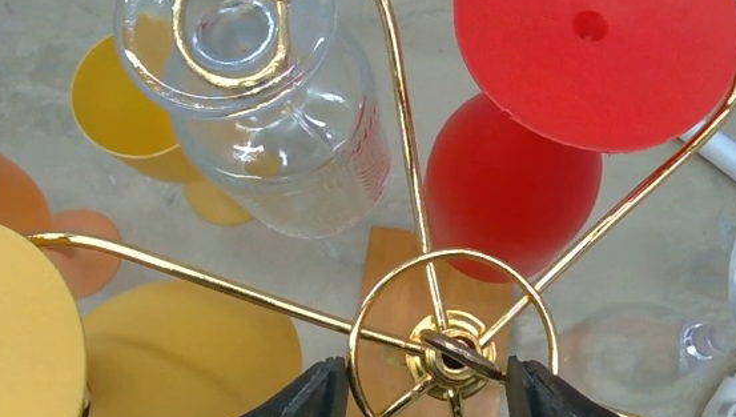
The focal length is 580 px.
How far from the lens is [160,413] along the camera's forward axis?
208 mm

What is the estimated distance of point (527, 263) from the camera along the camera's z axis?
0.808ft

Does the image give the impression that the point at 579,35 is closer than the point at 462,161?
Yes

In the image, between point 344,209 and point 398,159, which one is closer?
point 344,209

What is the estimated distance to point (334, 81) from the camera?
16.6 cm

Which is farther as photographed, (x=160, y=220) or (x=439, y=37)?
(x=439, y=37)

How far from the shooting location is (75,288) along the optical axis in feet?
1.59

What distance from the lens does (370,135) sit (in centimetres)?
19.6

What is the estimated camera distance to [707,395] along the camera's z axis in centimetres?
43.4

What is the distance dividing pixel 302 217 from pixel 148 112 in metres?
0.20

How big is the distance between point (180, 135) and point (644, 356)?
0.42 metres

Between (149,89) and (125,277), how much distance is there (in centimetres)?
37.4

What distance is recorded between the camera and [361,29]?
54.4cm

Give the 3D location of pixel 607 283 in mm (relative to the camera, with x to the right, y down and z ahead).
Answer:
(203, 63, 466)

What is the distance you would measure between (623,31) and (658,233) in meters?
0.38

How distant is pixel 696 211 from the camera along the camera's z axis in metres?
0.48

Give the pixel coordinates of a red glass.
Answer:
(587,27)

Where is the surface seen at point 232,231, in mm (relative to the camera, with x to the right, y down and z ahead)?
(-110, 20, 495)
